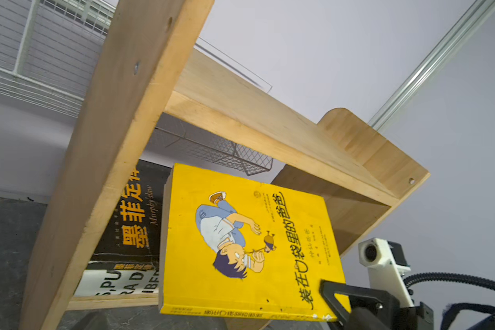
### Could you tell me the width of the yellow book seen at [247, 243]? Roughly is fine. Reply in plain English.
The yellow book seen at [247, 243] is approximately 14cm in width.

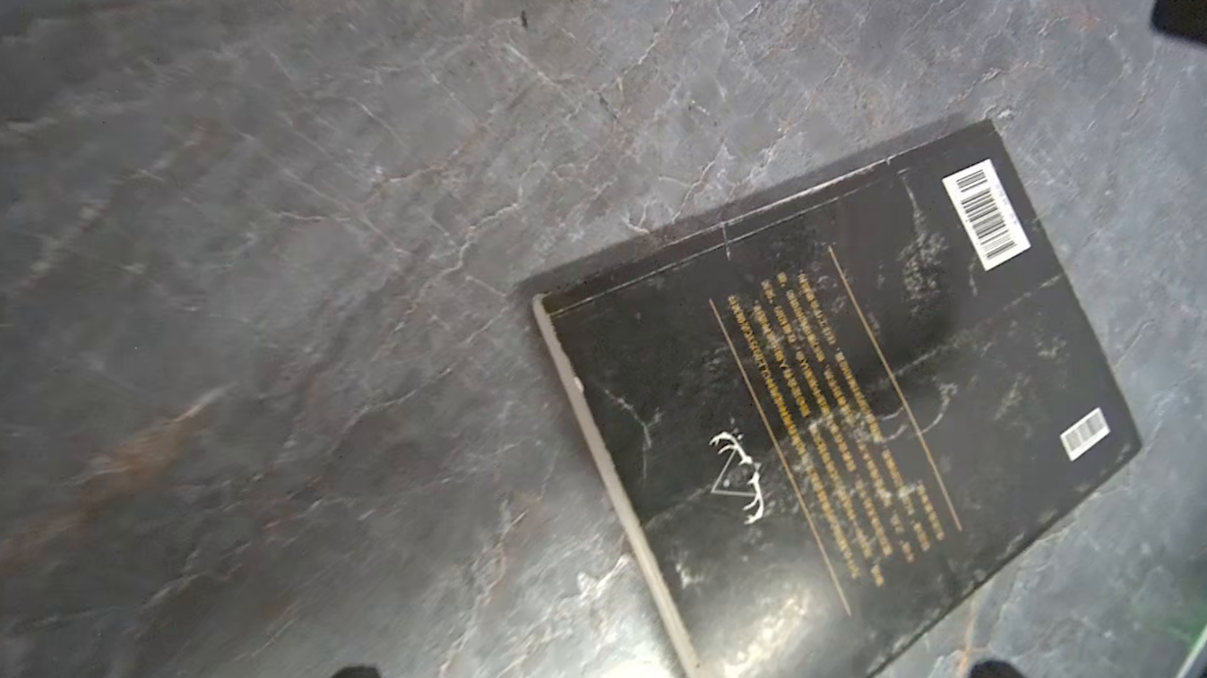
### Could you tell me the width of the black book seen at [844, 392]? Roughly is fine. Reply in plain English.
The black book seen at [844, 392] is approximately 15cm in width.

